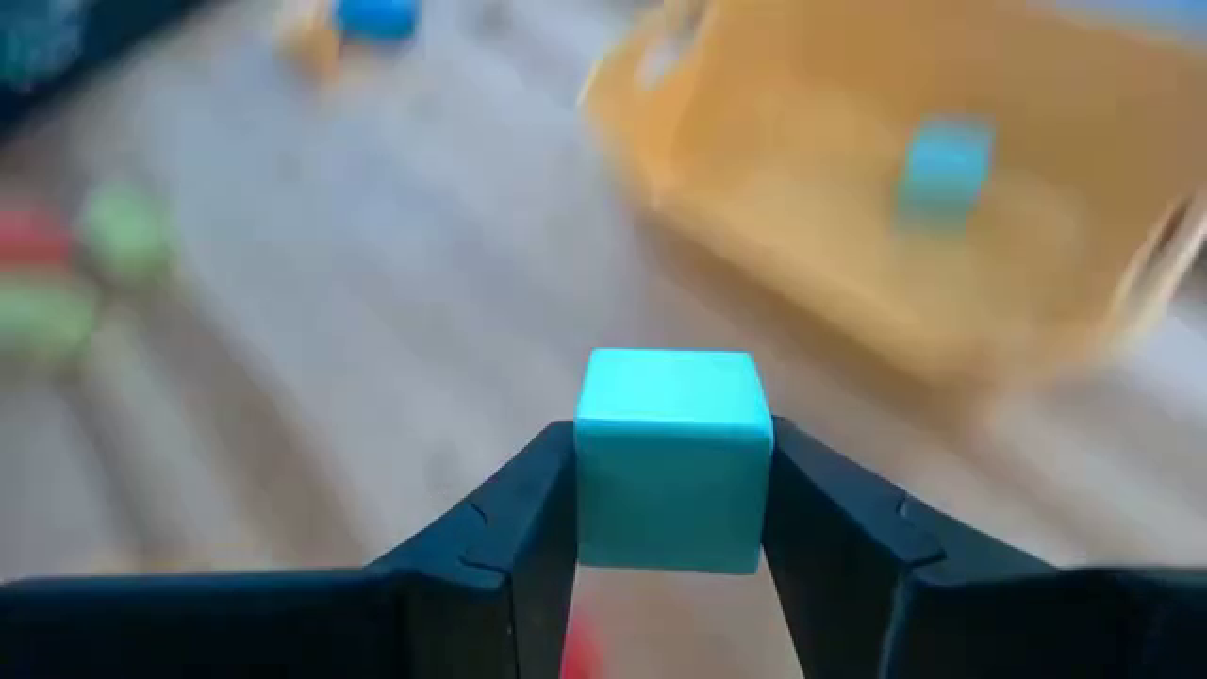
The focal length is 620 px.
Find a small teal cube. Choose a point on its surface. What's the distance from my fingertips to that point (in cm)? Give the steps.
Where the fingertips would meet: at (678, 446), depth ≈ 10.9 cm
Small teal cube: at (672, 417), depth ≈ 9.1 cm
Ahead = object depth - fingertip depth = 9.1 - 10.9 = -1.8 cm
Right of the fingertips ≈ -0.3 cm
Down from the fingertips ≈ -0.7 cm
Straight-line distance = sqrt(ahead^2 + right^2 + down^2) = sqrt((-1.8)^2 + (-0.3)^2 + (-0.7)^2) = 2.0 cm
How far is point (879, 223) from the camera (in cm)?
28.3
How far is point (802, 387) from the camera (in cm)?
25.7
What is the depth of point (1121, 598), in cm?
3.6
